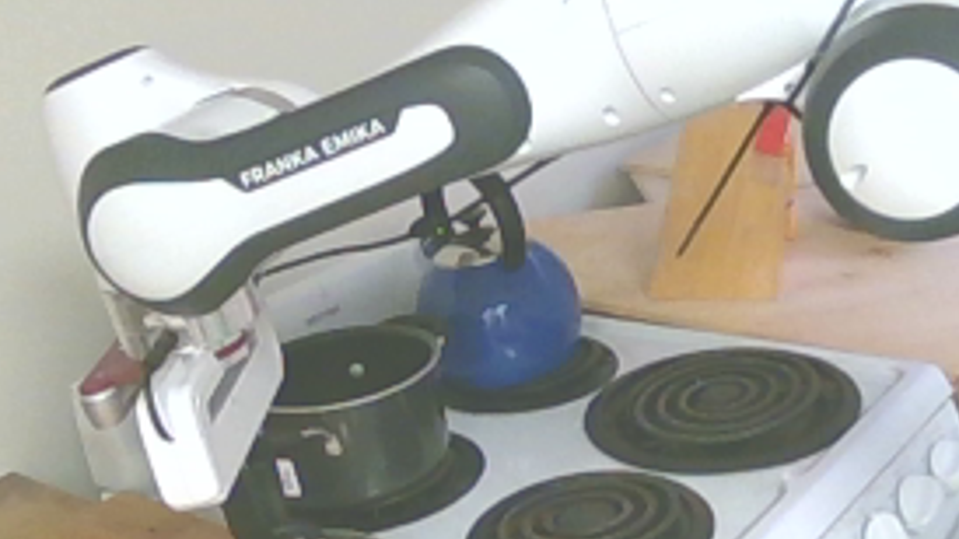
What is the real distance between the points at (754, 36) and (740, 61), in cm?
1.4
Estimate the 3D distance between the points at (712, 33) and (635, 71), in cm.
4.2
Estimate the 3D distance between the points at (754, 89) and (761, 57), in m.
0.023
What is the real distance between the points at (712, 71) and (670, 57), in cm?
2.1
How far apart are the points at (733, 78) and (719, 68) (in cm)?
1.0
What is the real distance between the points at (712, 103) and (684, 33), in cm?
4.4
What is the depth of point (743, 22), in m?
0.640
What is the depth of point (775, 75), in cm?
66.5
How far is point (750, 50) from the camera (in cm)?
64.9
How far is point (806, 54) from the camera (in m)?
0.656
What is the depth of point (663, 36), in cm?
65.0
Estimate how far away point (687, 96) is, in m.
0.670
